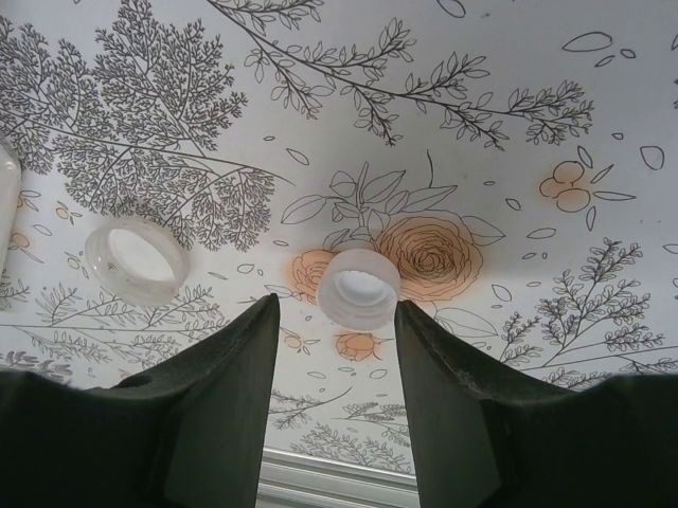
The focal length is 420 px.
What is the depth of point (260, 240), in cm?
16.4
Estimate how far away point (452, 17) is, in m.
0.11
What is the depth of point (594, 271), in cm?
14.2
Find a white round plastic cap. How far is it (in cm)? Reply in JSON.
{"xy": [135, 256], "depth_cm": 17.4}
